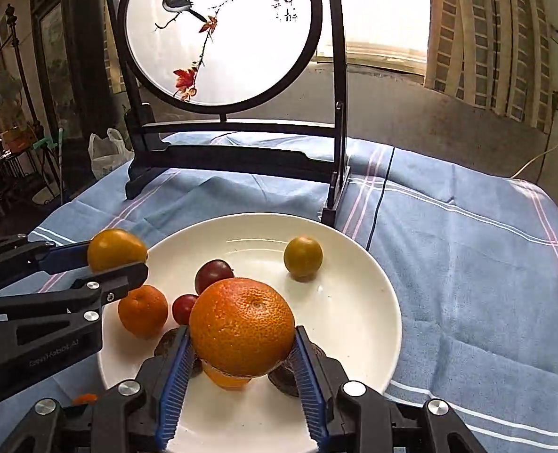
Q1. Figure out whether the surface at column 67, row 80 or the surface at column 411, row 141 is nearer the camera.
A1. The surface at column 411, row 141.

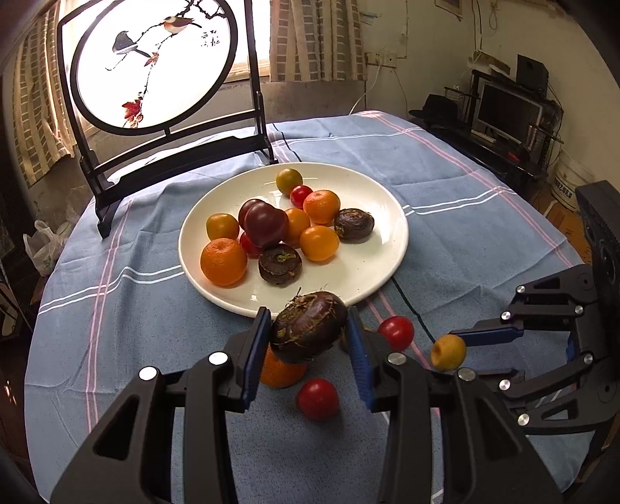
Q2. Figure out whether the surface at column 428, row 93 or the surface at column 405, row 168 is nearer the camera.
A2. The surface at column 405, row 168.

